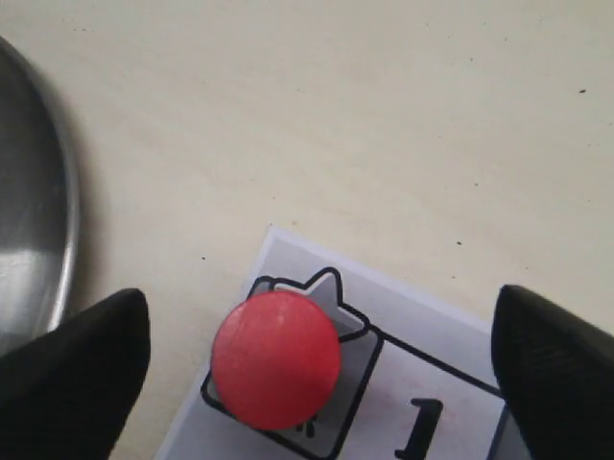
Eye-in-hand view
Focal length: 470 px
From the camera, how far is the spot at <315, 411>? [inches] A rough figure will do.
5 in

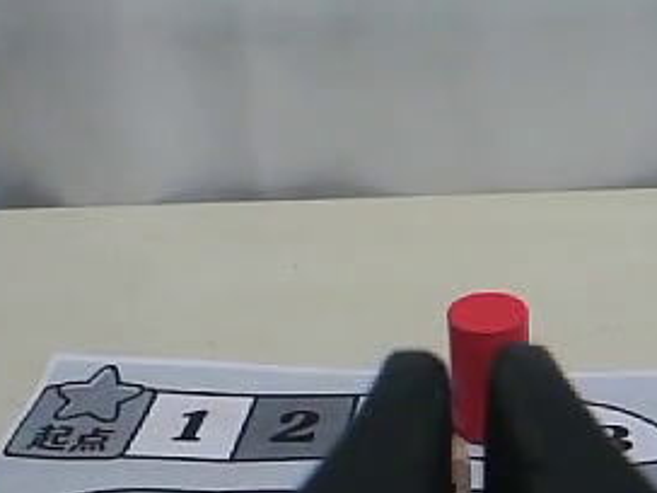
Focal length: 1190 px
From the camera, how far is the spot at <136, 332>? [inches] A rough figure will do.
24 in

